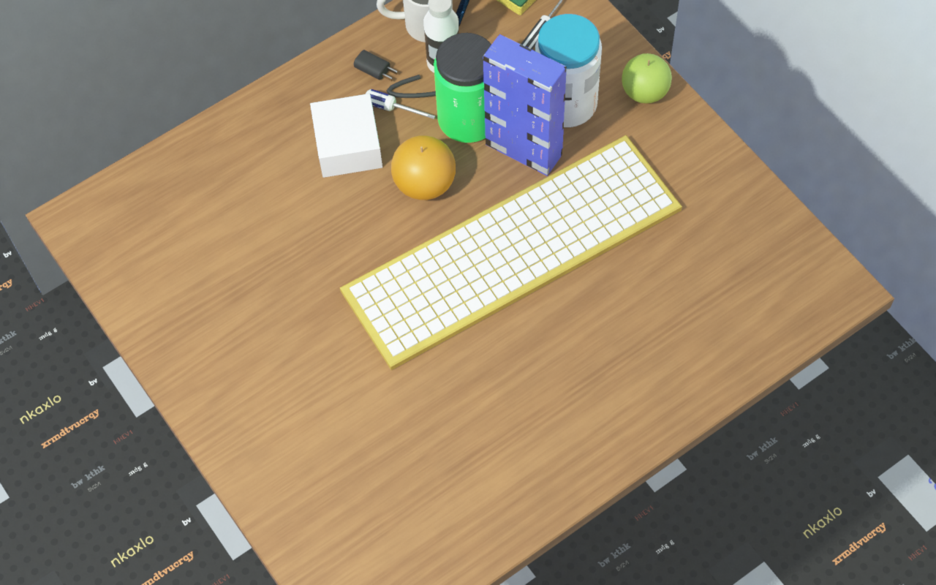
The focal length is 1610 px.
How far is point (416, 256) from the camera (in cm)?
205.1
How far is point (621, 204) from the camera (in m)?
2.08
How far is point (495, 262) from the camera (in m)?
2.04
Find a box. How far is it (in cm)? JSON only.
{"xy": [346, 135], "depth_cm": 209.8}
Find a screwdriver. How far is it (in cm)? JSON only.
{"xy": [390, 102], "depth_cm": 215.5}
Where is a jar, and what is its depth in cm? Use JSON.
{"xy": [461, 86], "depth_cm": 203.4}
